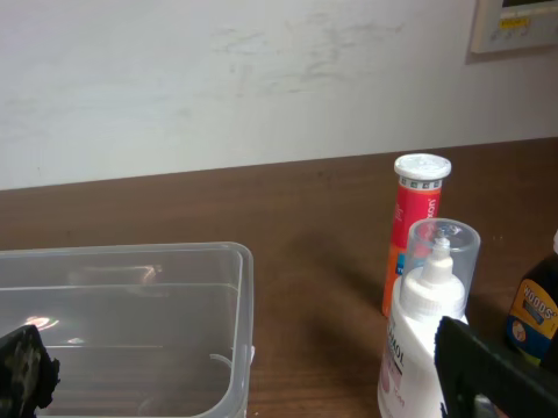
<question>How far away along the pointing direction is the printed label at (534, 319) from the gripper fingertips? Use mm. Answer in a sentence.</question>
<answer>The remaining forward travel before the fingers are even with the printed label at (534, 319) is 122 mm.</answer>
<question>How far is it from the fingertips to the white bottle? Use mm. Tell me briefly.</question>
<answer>Distance from the fingertips to the white bottle: 135 mm.</answer>
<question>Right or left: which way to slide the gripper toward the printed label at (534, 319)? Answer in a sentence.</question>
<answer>The printed label at (534, 319) is positioned to the gripper's right.</answer>
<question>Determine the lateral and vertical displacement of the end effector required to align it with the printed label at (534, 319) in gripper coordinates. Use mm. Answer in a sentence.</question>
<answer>Aligning the claw with the printed label at (534, 319) in gripper coordinates takes 203 mm to the right and 98 mm down.</answer>
